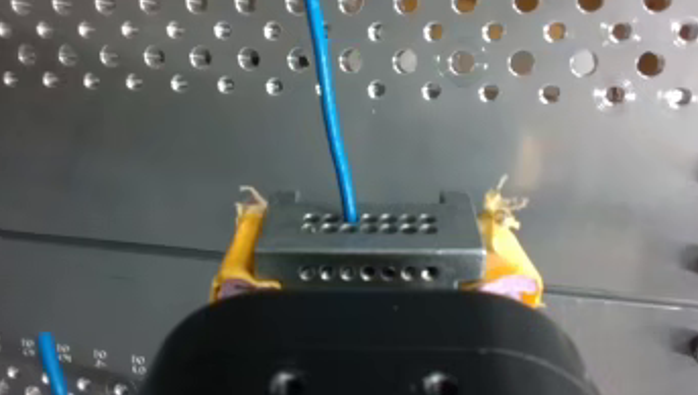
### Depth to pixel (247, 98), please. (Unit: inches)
9.3

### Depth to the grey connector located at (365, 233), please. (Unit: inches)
4.6

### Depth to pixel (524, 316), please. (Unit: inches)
3.3

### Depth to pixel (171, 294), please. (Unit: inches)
10.5

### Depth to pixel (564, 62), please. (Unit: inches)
7.9

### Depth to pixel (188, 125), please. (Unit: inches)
9.6

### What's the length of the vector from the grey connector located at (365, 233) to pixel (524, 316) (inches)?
1.6

